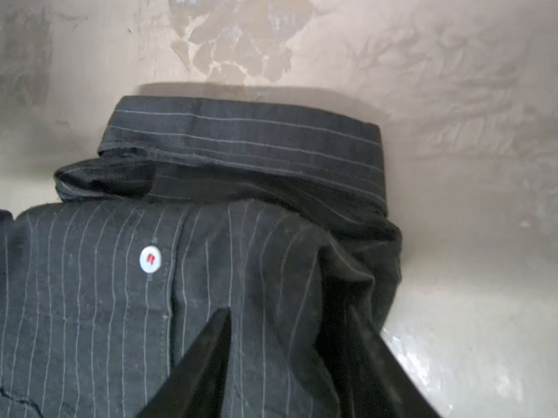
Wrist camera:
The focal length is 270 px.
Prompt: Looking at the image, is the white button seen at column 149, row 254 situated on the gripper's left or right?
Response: Left

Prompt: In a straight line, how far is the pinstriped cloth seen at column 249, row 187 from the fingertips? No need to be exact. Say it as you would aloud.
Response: Seven centimetres

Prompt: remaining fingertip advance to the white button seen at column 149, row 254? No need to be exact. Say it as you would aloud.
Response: Four centimetres

